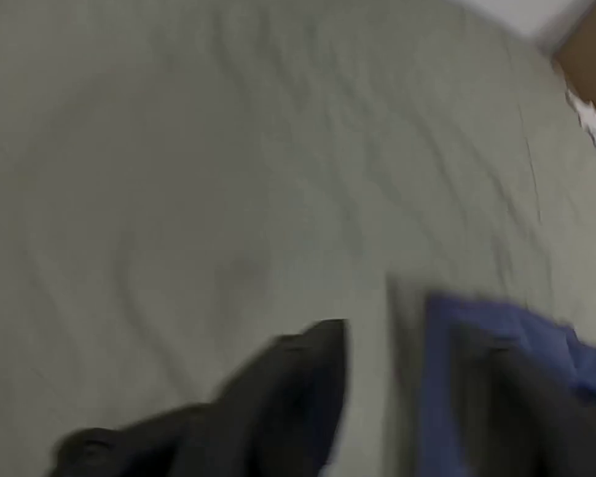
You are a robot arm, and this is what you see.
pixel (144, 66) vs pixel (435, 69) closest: pixel (144, 66)
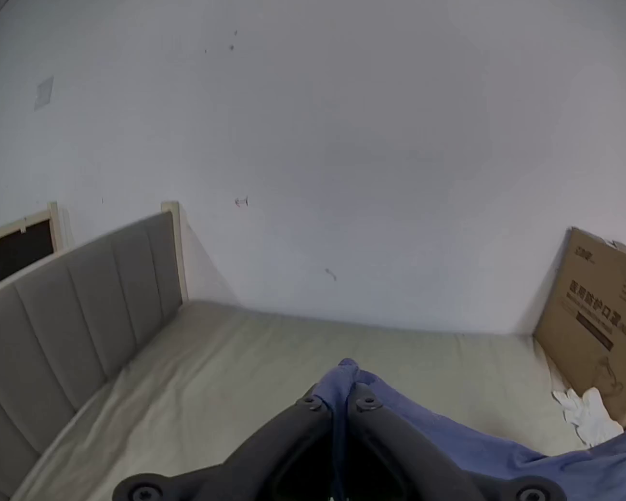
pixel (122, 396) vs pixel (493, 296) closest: pixel (122, 396)
